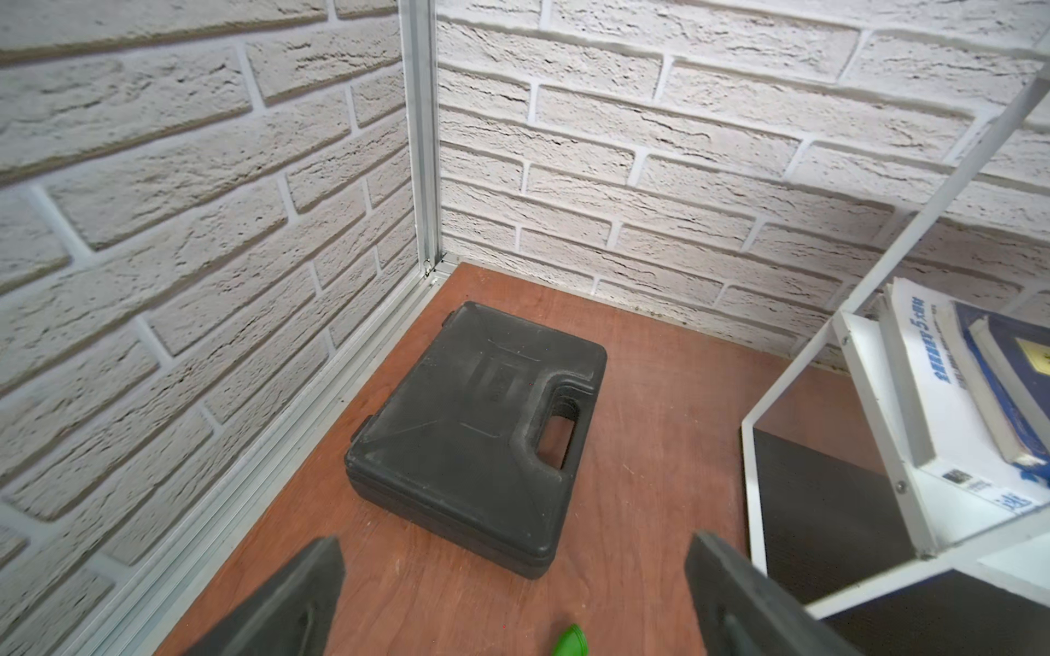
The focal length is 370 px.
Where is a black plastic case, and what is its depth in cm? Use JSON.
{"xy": [443, 461], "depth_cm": 30.6}
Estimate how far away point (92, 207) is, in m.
0.216
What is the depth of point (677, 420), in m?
0.442
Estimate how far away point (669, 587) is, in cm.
31.8
